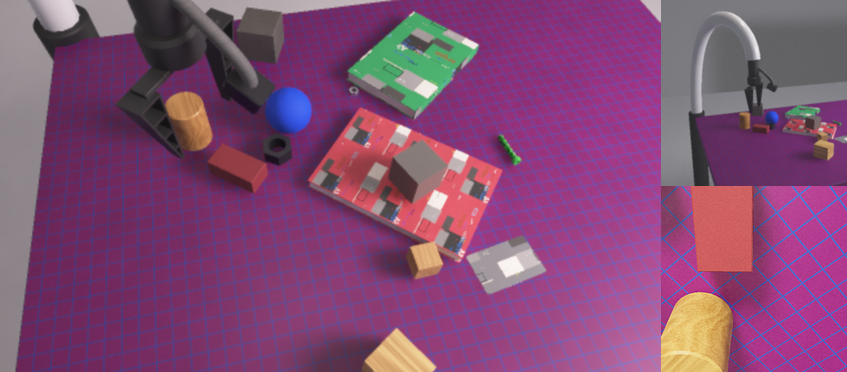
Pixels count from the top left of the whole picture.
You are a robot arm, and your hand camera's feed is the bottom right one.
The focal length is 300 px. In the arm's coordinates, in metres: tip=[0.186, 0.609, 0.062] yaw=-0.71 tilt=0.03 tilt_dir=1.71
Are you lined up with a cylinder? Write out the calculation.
Cylinder: at (693, 353)
Where the gripper would land: (751, 250)
Error right in the image ≈ -0.033 m
Error up in the image ≈ -0.049 m
Image right, in the arm's axes = (cos(yaw), sin(yaw)) = (cos(-0.71), sin(-0.71)) = (0.758, -0.652)
Image up, in the arm's axes = (-sin(yaw), cos(yaw)) = (0.652, 0.758)
Move = error right × image right + error up × image up = -0.033 × (0.758, -0.652) + (-0.049) × (0.652, 0.758) = (-0.057, -0.016) m
Goal = tip + move = (0.186, 0.609) + (-0.057, -0.016) = (0.129, 0.593) m
Distance to move = √((-0.057)² + (-0.016)²) = 0.059 m
Lined up (within 0.02 m)? 0.059 ≥ 0.02, so no
